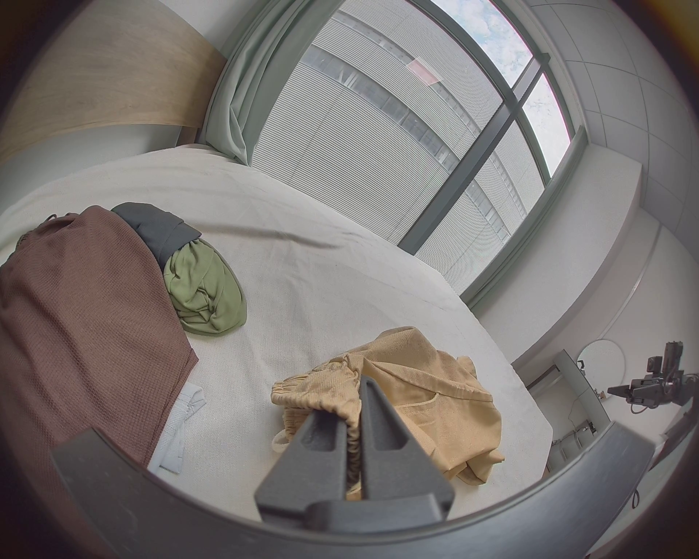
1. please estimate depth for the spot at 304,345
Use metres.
0.26 metres
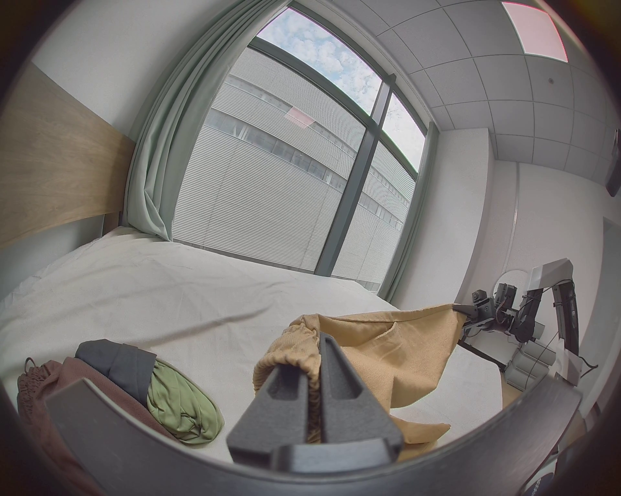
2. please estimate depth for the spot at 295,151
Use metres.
1.20 metres
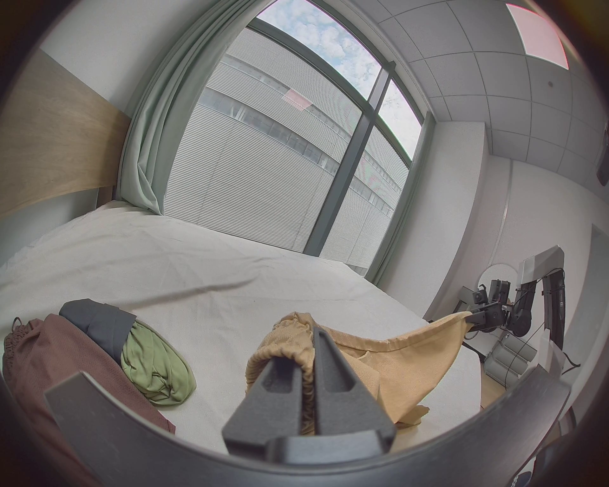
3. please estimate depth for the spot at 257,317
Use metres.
0.43 metres
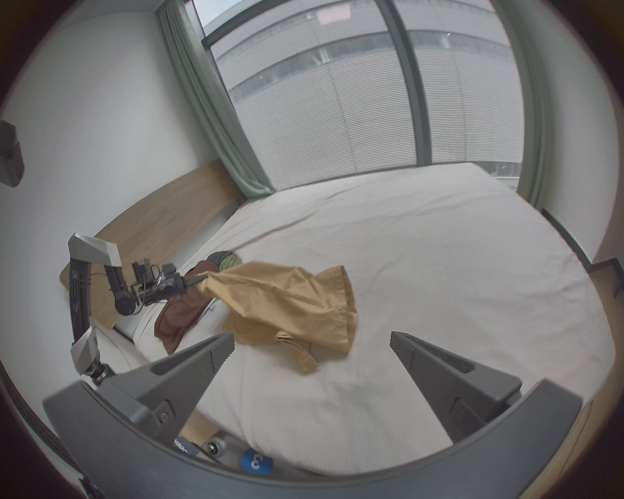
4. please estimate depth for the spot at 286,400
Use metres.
0.27 metres
